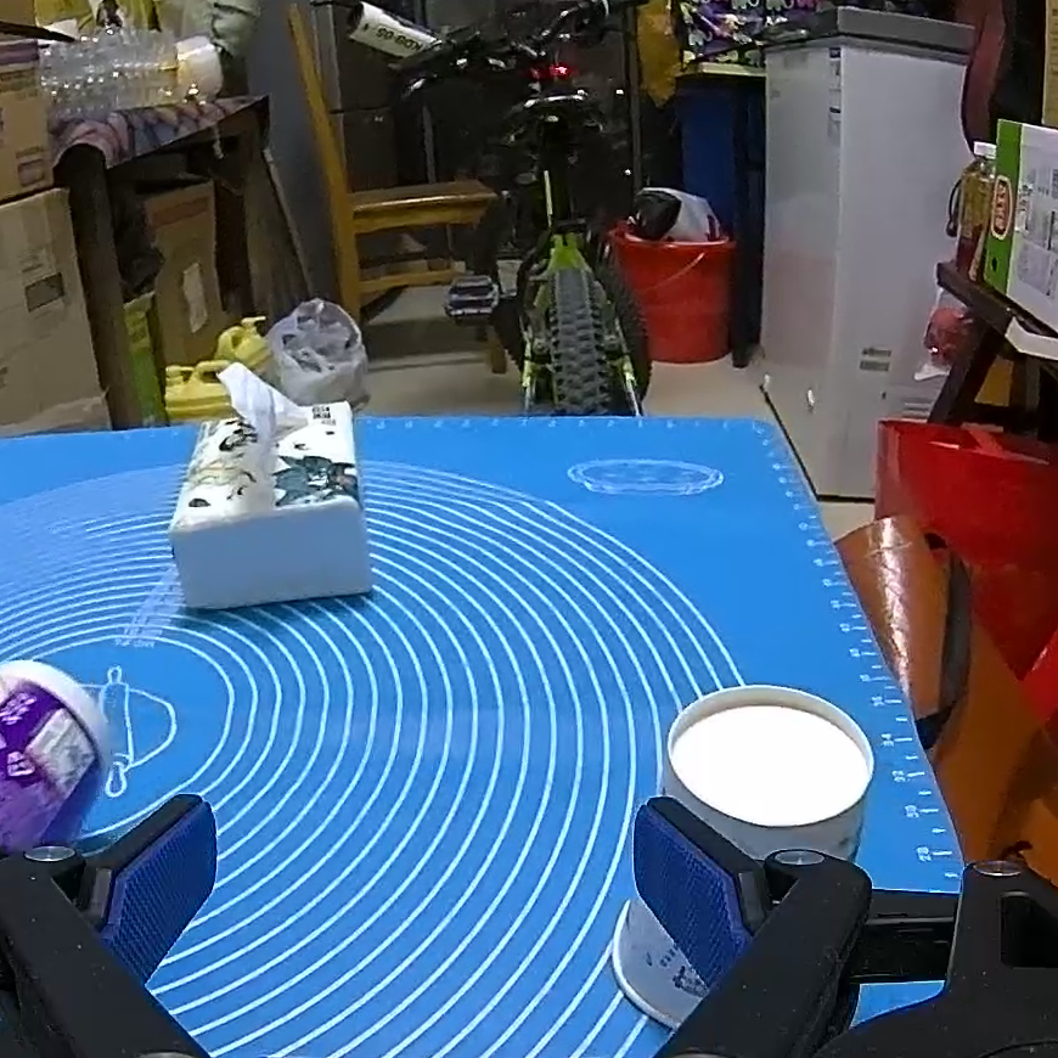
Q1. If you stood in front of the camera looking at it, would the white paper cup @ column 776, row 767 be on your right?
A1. no

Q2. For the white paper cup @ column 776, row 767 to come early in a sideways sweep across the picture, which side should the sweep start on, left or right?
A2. right

